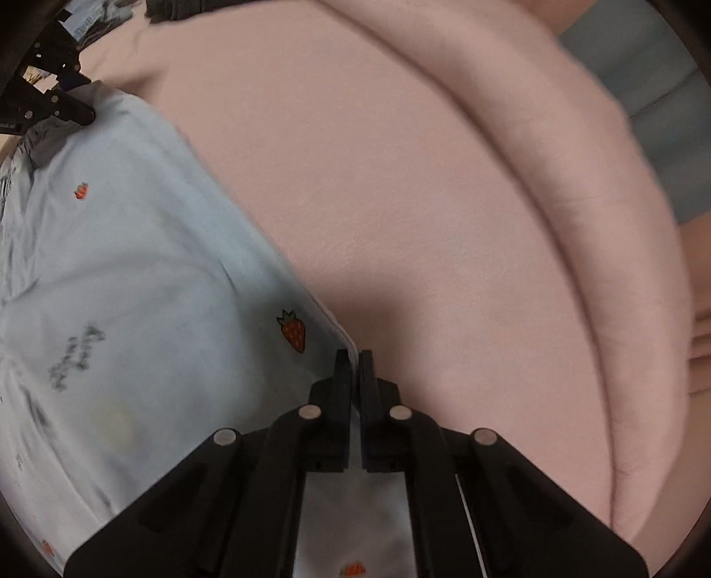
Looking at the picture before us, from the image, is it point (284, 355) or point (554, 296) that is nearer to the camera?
point (284, 355)

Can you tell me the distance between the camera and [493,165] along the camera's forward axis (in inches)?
6.30

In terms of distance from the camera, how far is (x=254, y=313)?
0.374 ft

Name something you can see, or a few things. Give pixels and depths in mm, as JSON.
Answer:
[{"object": "pants", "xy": [133, 267], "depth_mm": 95}]

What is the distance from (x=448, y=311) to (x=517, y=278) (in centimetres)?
5.6

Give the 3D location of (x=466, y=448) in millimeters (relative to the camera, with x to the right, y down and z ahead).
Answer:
(30, 44, 63)

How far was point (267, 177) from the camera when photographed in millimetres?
115

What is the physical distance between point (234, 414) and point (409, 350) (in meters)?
0.08

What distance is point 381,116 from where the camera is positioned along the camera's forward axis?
0.14 meters

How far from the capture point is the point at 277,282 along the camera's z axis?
0.369ft

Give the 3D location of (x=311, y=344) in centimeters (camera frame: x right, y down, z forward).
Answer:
(-2.0, 2.2, 11.3)

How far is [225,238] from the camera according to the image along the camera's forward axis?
0.11 m

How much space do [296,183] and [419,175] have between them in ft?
0.22

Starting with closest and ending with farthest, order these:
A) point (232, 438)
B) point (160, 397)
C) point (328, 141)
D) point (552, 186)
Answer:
point (232, 438) → point (160, 397) → point (328, 141) → point (552, 186)

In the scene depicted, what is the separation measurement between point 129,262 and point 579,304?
27.9 centimetres

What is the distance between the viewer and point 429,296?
0.12 m

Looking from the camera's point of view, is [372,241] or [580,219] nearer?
[372,241]

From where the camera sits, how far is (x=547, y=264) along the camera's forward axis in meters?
0.15
